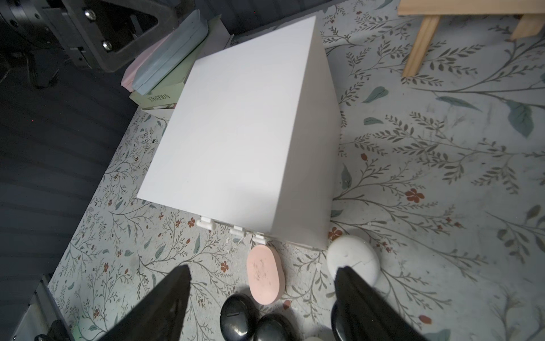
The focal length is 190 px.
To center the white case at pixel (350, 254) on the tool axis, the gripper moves 3.4 in right and 2.9 in down.
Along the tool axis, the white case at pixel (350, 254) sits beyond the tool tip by 2.9 in.
